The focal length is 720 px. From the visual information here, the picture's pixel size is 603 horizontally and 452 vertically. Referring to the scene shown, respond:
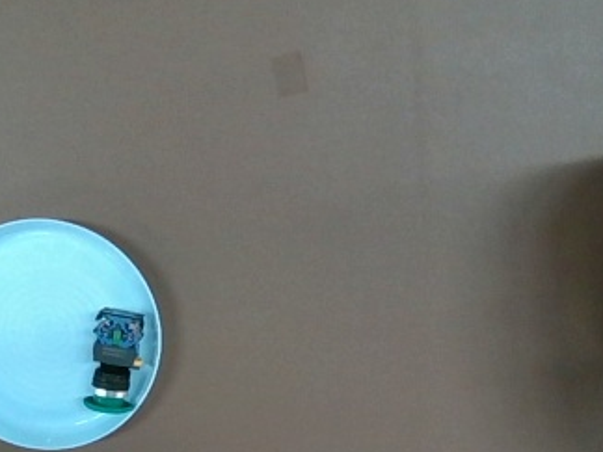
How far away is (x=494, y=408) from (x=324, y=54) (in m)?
0.307

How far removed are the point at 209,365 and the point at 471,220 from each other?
234mm

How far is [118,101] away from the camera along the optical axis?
1.817 feet

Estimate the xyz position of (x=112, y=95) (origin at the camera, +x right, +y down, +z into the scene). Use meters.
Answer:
(-0.144, -0.098, 0.553)

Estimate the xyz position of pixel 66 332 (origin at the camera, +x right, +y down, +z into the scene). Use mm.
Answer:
(-188, 84, 556)

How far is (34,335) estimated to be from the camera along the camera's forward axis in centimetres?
55.4

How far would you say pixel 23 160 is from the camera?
0.550 metres

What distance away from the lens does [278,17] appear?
1.840 ft

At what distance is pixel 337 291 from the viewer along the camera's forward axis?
57.2 cm

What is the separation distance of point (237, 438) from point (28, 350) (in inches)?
7.21

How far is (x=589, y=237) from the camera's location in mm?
584

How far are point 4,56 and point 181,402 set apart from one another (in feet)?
0.986

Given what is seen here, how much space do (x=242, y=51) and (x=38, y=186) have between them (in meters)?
0.188

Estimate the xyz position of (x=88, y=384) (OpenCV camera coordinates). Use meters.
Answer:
(-0.172, 0.127, 0.558)

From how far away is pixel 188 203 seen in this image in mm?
561

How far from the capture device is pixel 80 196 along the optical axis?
0.554 m

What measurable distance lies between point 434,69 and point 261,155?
0.143 meters

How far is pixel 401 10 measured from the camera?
0.567 meters
